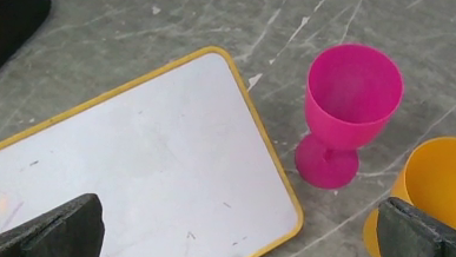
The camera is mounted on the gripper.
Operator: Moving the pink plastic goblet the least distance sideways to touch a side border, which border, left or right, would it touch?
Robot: right
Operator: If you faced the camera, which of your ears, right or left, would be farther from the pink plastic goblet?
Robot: right
